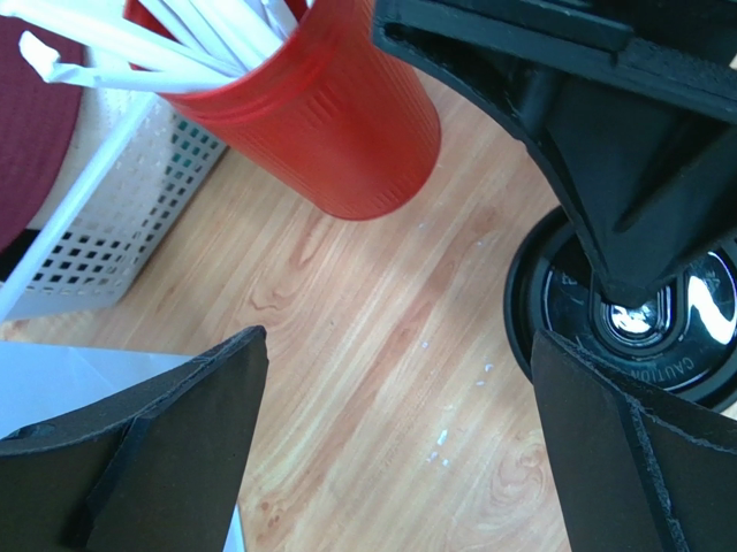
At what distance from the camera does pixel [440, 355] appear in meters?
roughly 0.29 metres
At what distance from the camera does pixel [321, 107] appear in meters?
roughly 0.22 metres
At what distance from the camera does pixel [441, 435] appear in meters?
roughly 0.28 metres
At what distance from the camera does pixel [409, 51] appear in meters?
roughly 0.10 metres
